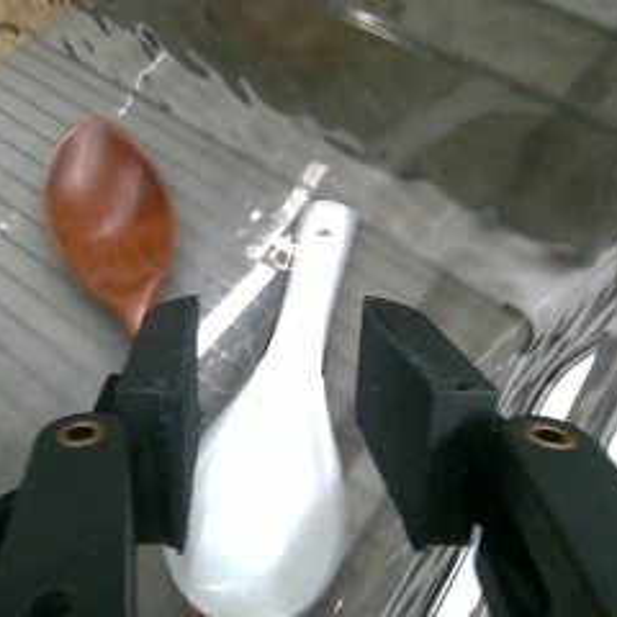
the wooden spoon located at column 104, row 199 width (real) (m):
0.055
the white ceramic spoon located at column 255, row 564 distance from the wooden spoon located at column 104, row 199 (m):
0.118
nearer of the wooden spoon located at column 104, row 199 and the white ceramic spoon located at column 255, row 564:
white ceramic spoon
